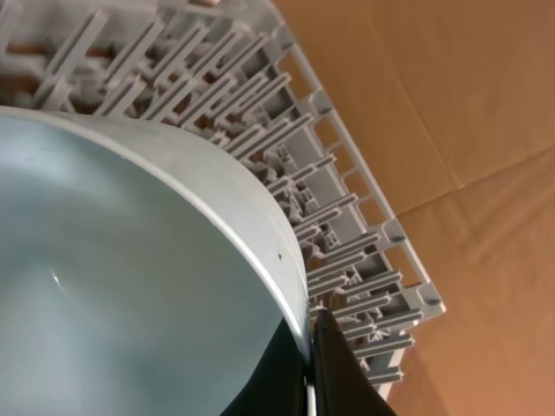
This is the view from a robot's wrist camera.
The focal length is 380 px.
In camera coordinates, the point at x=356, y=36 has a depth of 20 inches.
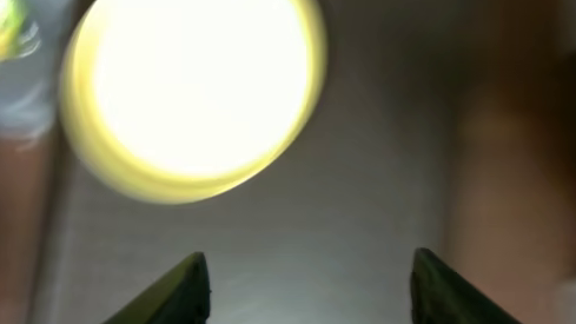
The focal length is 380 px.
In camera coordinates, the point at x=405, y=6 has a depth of 10 inches.
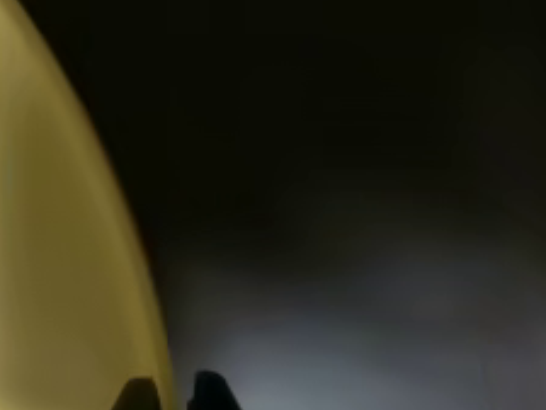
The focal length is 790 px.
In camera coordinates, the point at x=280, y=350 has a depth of 5 inches.
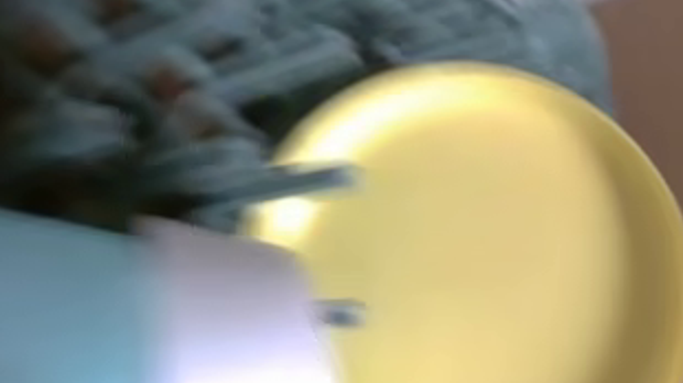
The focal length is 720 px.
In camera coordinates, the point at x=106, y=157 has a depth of 11 inches.
